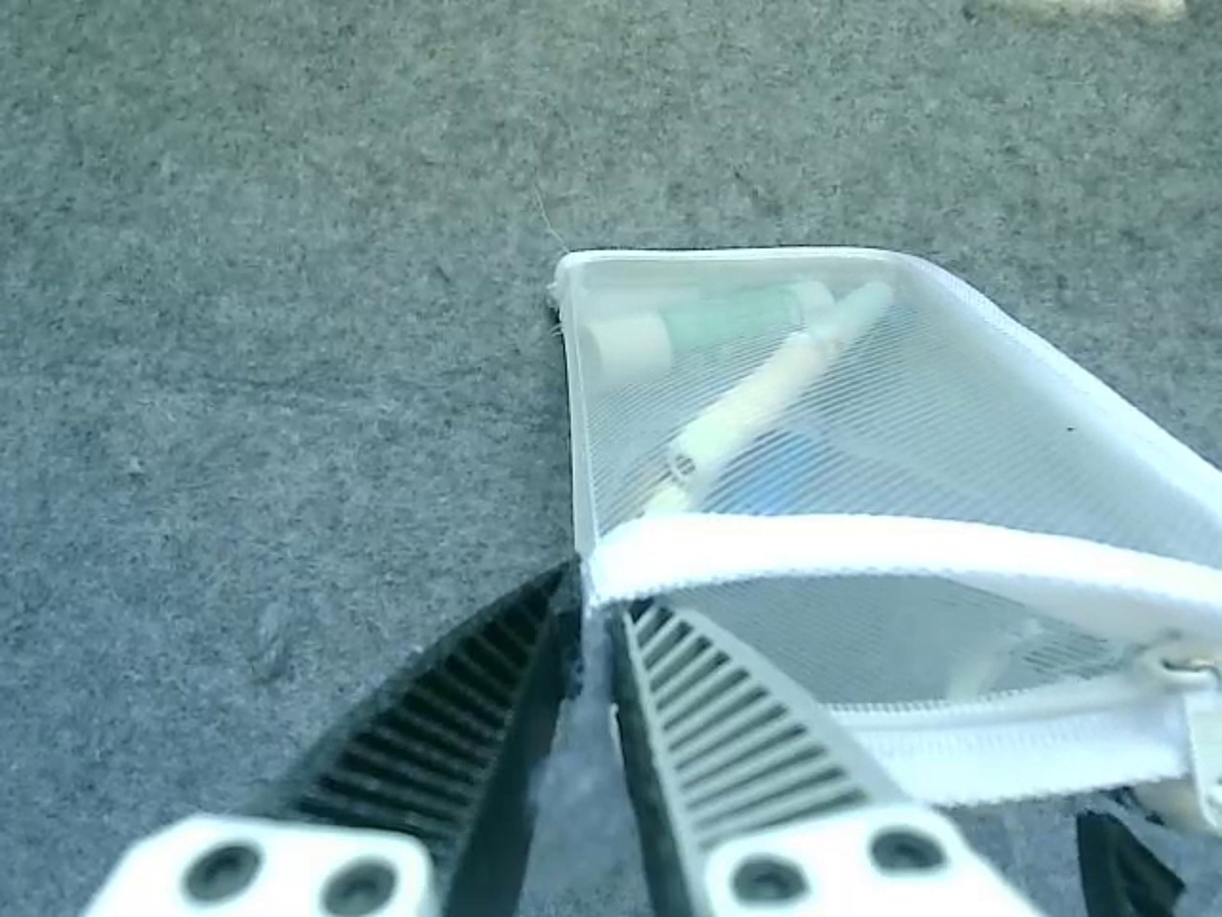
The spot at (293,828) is 0.213 meters above the table.
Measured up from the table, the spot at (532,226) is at 0.000 meters.
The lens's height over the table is 0.294 meters.
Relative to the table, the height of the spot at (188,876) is 0.219 meters.
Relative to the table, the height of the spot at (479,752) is 0.197 meters.
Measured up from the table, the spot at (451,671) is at 0.186 meters.
